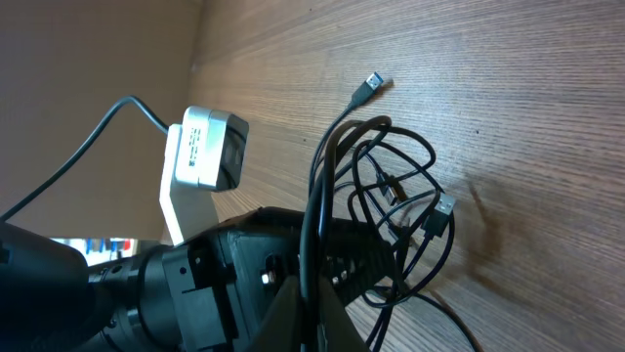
### Could you estimate how far point x=458, y=251 is from the camera?
About 22.8 centimeters.

### Judging from the image, how far is point x=312, y=143 from point x=104, y=71?
About 67.0 centimeters.

### Check: point x=104, y=139 nearer than 100 centimeters to camera? Return a boolean.
True

### What's the distance from my viewpoint to point x=104, y=71?
About 76.9 centimeters.

### What's the camera depth reading for point x=609, y=190?
About 16.8 centimeters.

### From the viewpoint of this shot, is point x=54, y=63 under 160 centimeters away? Return a boolean.
True

